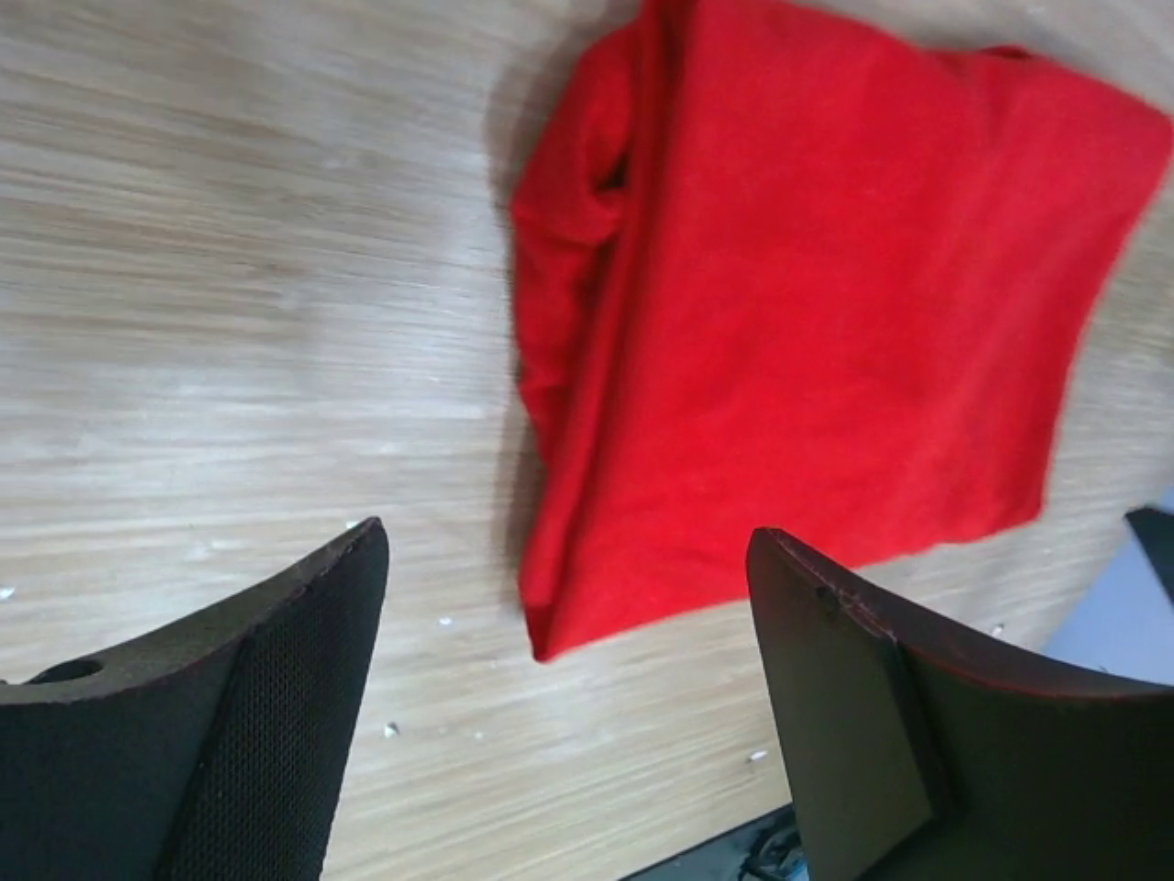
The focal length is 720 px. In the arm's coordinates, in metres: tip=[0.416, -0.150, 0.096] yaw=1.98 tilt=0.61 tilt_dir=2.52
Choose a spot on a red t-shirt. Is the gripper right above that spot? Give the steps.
Red t-shirt: at (808, 312)
Going straight down, the gripper lands at: (442, 388)
Gap right in the image ≈ 0.101 m
Gap up in the image ≈ 0.014 m
Image right, in the arm's axes = (cos(yaw), sin(yaw)) = (cos(1.98), sin(1.98)) = (-0.398, 0.917)
Image up, in the arm's axes = (-sin(yaw), cos(yaw)) = (-0.917, -0.398)
Move = gap right × image right + gap up × image up = 0.101 × (-0.398, 0.917) + 0.014 × (-0.917, -0.398) = (-0.053, 0.087) m
Goal = tip + move = (0.416, -0.150) + (-0.053, 0.087) = (0.363, -0.063) m
Length of the move = √((-0.053)² + 0.087²) = 0.102 m
Lined up (within 0.02 m)? 0.102 ≥ 0.02, so no
